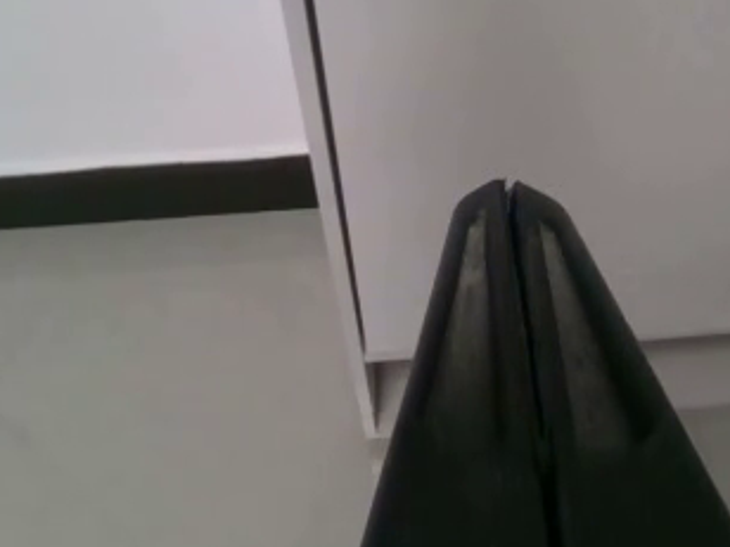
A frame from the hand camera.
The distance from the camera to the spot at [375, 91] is 0.303 m.
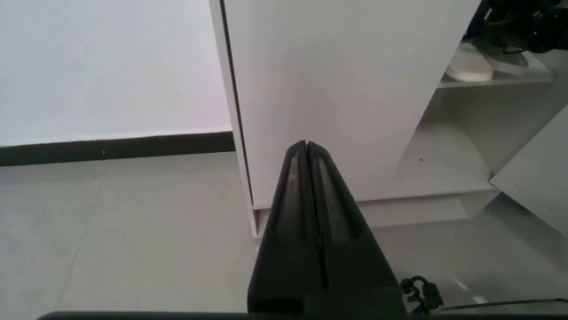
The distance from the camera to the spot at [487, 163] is 0.503 m.
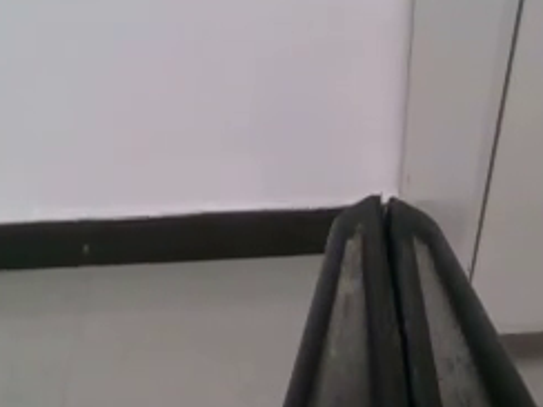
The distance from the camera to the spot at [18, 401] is 0.680 m.
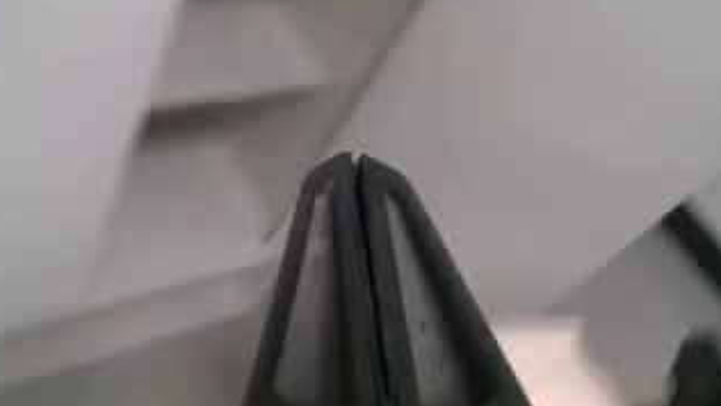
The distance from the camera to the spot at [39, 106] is 0.364 m.
